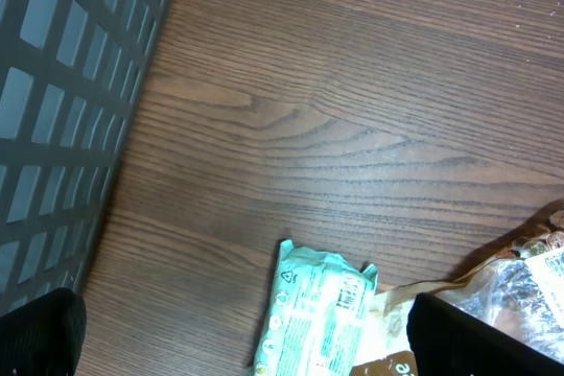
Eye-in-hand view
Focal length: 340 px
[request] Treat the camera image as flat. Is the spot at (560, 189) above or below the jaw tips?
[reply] Above.
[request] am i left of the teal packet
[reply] Yes.
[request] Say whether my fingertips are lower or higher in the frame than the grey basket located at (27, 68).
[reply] Lower.
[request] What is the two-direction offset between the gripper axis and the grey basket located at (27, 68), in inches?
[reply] 3.2 in to the left, 2.2 in up.
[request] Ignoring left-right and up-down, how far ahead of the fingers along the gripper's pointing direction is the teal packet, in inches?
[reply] About 4.9 in.
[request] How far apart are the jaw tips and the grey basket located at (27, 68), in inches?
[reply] About 4.7 in.
